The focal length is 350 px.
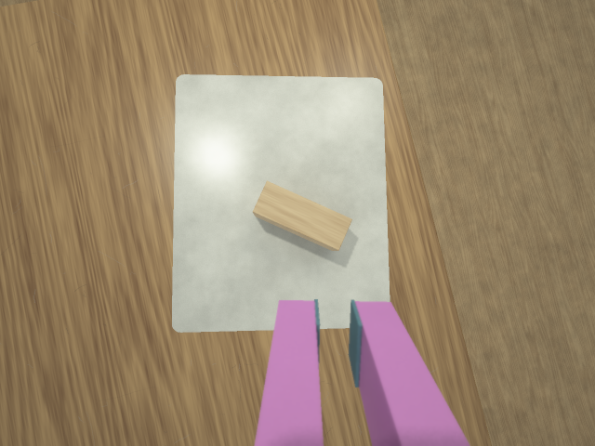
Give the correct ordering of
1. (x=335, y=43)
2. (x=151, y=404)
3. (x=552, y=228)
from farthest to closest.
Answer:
1. (x=552, y=228)
2. (x=335, y=43)
3. (x=151, y=404)

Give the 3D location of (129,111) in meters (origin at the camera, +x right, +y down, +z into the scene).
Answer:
(-0.199, -0.132, 0.409)

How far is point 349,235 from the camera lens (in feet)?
1.353

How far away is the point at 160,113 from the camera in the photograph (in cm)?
41.1

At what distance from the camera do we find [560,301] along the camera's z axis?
1203mm

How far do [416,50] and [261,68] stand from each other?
104.4cm

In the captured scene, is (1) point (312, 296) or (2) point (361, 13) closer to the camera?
(1) point (312, 296)

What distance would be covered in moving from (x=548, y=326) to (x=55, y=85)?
1.487 meters

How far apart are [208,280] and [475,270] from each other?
42.36 inches

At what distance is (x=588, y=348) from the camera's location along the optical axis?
119.5cm

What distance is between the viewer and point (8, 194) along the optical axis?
1.291 feet

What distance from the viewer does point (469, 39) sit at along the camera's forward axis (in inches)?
49.65

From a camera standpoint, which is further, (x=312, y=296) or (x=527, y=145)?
(x=527, y=145)

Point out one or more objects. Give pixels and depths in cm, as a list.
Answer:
- block (301,216): 36.1 cm

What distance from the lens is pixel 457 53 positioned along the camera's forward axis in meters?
1.254

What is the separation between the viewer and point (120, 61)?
1.356 feet

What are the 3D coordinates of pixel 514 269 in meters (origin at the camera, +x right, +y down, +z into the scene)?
(0.756, 0.163, 1.202)

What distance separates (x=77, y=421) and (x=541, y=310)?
4.470 ft
